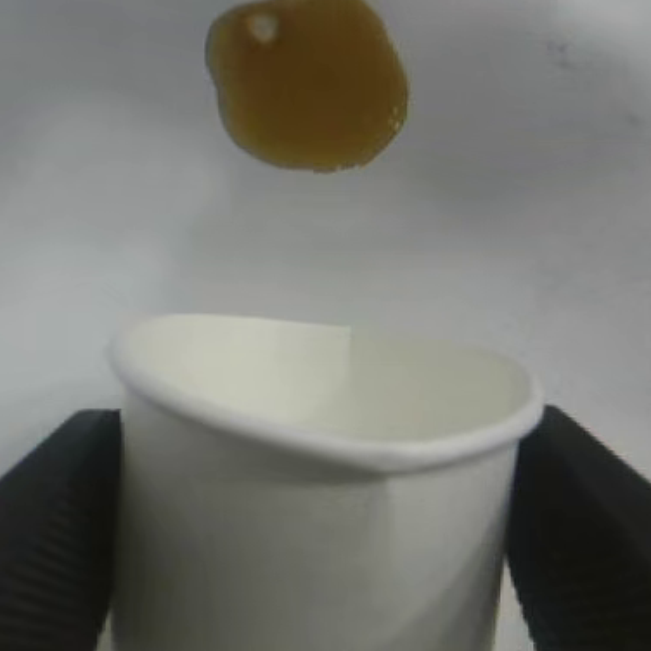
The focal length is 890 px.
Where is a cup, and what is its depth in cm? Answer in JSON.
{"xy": [319, 473], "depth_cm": 9.4}
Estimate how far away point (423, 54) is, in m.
0.207
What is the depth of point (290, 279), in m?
0.188
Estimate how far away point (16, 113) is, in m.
0.187
